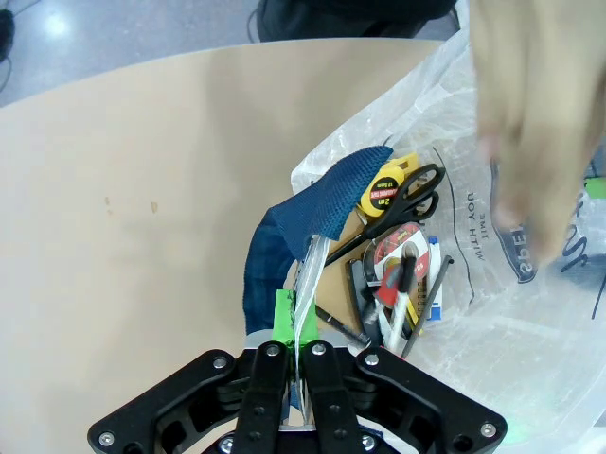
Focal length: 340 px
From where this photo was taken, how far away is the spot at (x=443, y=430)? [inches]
around 2.9 inches

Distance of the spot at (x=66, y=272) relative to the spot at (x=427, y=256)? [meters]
around 0.418 meters

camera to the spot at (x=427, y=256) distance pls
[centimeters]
around 37.0 centimeters

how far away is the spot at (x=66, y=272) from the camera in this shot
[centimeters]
around 33.2 centimeters

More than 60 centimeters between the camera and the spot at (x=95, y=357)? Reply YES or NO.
NO

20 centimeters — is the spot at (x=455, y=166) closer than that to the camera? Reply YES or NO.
NO

